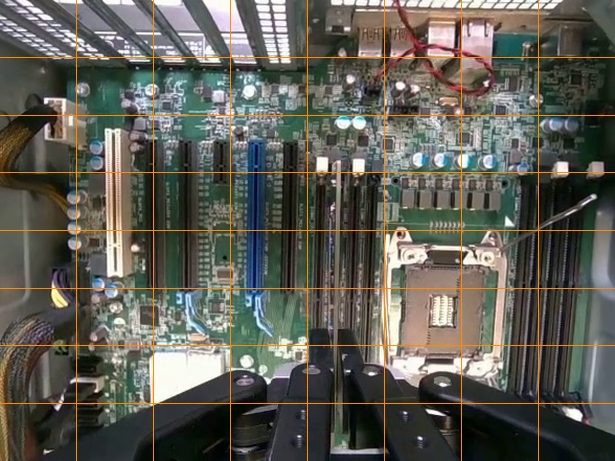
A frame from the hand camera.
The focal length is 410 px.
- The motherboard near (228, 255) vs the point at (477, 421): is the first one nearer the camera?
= no
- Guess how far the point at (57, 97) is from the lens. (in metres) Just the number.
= 0.242
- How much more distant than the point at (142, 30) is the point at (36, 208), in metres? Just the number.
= 0.035
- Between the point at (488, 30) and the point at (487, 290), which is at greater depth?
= point at (487, 290)
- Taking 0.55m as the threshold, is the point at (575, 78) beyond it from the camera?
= no
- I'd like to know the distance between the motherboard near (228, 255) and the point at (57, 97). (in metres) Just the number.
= 0.139
